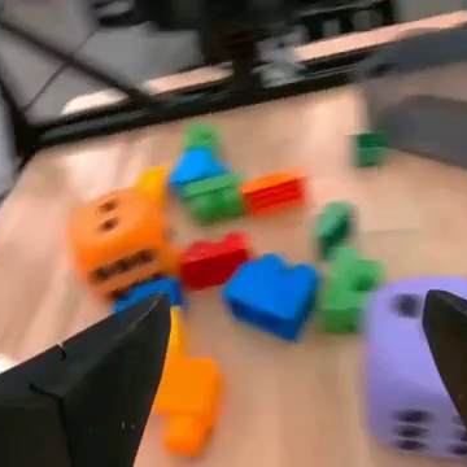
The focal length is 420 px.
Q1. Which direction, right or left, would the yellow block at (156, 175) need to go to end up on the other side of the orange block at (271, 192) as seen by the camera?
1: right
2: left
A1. 1

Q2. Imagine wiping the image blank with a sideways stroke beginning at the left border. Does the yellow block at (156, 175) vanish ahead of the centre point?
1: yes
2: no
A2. 1

